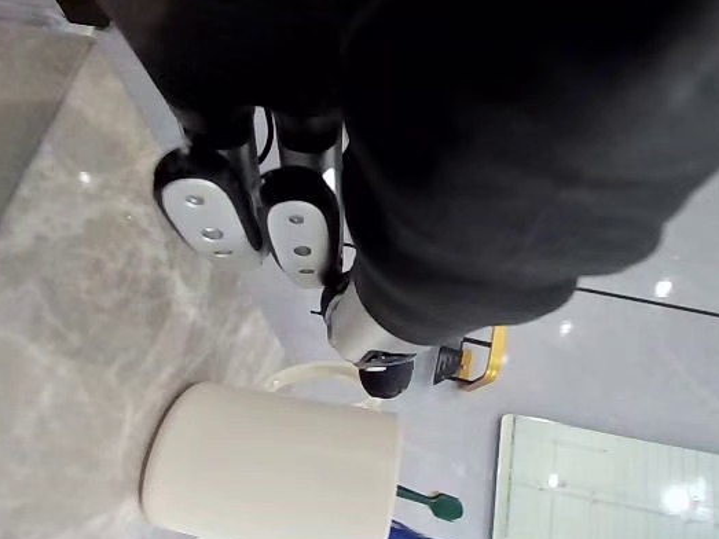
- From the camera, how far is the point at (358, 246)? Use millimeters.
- 78 millimeters.
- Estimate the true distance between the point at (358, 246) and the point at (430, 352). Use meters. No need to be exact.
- 0.54 meters.
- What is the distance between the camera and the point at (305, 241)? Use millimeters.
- 108 millimeters.
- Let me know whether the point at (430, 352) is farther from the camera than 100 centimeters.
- No.
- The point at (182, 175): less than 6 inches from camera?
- Yes.
